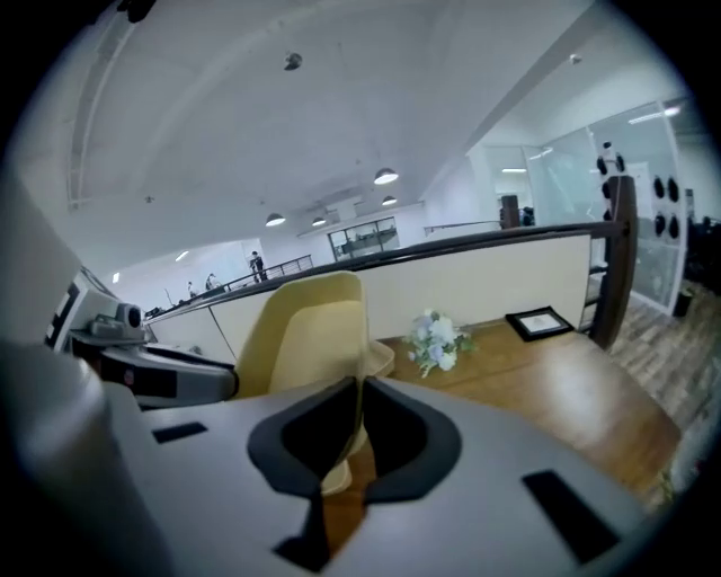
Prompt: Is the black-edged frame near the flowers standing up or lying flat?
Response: Lying flat

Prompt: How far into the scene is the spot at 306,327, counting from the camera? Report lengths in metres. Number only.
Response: 0.17

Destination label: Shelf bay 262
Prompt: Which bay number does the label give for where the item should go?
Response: The label says the item should go to bay 262.

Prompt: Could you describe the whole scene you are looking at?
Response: I'm looking past my black gripper jaws at a brown wooden surface with a bunch of pale flowers and a black frame on it, next to a yellowish, curved object. Behind them is a low white barrier with a dark rail, and beyond it is a bright indoor space with hanging lamps, a few people in the distance and glass panels on the right.

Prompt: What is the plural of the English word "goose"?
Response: Geese

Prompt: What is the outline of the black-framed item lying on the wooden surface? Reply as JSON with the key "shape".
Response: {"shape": "rectangular"}

